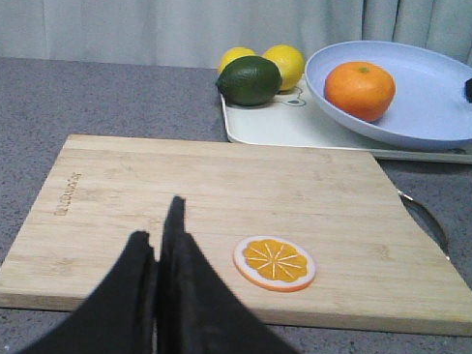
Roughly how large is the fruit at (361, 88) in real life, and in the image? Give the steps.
Real size ~ 7.8 cm
Opposite edges: (329, 73), (390, 103)
Apparent size = sqrt((390 - 329)**2 + (103 - 73)**2) = 68 px
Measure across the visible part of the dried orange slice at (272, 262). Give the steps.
Real size ~ 5.7 cm
Opposite edges: (235, 248), (313, 278)
Apparent size = sqrt((313 - 235)**2 + (278 - 248)**2) = 84 px
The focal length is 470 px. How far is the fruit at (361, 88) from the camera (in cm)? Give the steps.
Distance from the camera = focal length * real size / apparent size = 470 * 7.8 / 68 = 53.9 cm
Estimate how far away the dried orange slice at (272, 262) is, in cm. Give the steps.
Distance from the camera = focal length * real size / apparent size = 470 * 5.7 / 84 = 31.9 cm
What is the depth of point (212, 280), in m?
0.09
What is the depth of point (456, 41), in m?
0.78
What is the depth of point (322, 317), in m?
0.31
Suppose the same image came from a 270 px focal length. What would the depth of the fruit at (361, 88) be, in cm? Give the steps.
Distance from the camera = focal length * real size / apparent size = 270 * 7.8 / 68 = 31.0 cm
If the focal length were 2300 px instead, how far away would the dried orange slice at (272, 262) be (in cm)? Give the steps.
Distance from the camera = focal length * real size / apparent size = 2300 * 5.7 / 84 = 156.1 cm
